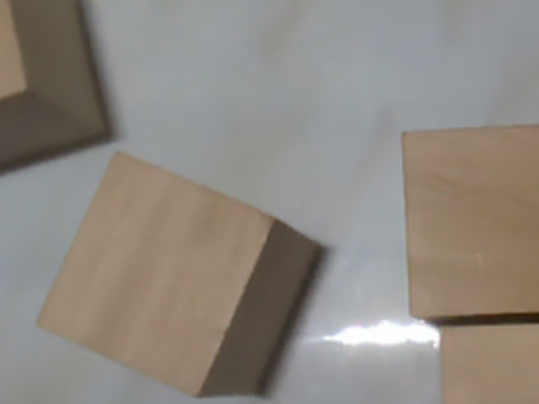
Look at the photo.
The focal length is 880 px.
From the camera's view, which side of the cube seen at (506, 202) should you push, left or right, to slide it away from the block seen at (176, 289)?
Left
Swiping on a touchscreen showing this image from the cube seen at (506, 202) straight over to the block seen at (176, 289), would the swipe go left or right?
Left
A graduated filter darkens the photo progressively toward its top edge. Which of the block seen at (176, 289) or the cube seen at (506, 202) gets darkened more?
The cube
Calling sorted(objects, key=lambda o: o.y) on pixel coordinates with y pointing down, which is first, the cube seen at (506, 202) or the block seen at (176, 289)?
The cube
